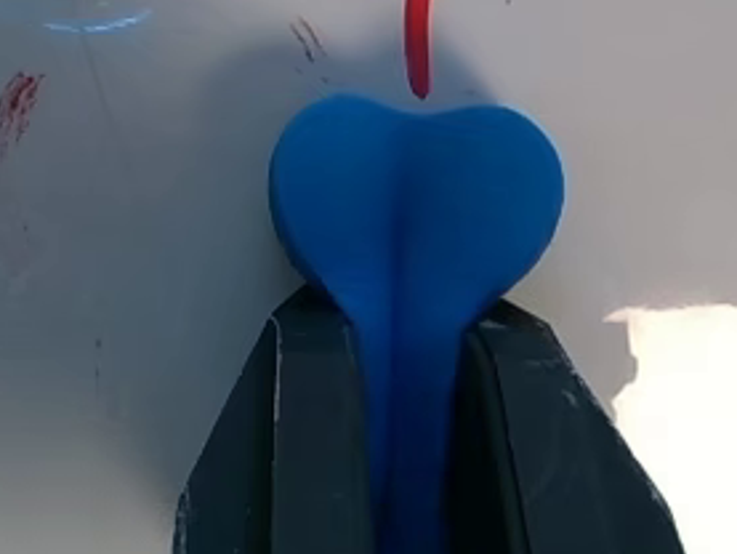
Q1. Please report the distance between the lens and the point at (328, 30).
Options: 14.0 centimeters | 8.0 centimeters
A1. 14.0 centimeters

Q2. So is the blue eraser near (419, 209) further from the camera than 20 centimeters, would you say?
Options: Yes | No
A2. No

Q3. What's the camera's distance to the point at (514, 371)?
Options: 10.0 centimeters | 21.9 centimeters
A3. 10.0 centimeters

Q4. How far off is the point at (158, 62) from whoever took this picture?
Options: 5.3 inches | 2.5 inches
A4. 5.3 inches

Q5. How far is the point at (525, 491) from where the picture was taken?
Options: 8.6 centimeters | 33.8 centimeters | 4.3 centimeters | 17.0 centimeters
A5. 8.6 centimeters

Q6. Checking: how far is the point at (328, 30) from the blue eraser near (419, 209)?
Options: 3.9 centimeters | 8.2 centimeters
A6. 3.9 centimeters

